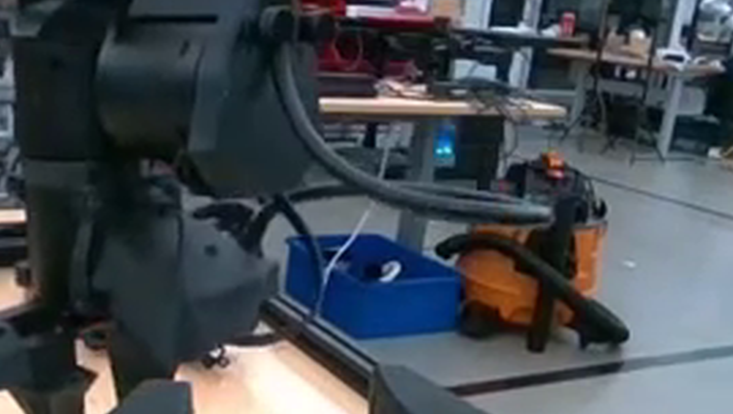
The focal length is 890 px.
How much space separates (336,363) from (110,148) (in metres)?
0.30

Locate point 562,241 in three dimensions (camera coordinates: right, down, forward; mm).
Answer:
(576, 109, 2849)

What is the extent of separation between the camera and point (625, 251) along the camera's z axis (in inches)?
167.46

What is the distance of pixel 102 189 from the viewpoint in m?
0.34

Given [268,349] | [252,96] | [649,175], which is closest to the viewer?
[252,96]

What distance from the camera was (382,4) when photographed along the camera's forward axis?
4064 mm

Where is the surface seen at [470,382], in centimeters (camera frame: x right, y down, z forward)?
(28.0, 50.4, 259.1)

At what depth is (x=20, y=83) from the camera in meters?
0.33

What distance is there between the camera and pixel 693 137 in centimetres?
600.9

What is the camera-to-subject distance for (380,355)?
2.68 metres

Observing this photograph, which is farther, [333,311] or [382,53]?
[382,53]

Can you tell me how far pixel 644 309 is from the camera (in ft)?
11.41

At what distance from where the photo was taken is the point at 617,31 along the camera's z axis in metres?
5.51

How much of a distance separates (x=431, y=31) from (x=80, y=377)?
341.9cm

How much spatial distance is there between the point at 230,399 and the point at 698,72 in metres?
5.55

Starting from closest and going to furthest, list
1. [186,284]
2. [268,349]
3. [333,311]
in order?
[186,284], [268,349], [333,311]

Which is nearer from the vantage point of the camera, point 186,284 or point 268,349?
point 186,284

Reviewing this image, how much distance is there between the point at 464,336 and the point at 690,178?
333.9 cm

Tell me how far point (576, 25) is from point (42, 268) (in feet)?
17.21

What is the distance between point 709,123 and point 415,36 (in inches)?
116.20

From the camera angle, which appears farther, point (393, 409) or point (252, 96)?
point (252, 96)

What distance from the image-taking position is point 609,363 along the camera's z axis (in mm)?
2879

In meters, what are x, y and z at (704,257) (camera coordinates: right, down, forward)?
(1.481, 0.237, 4.311)
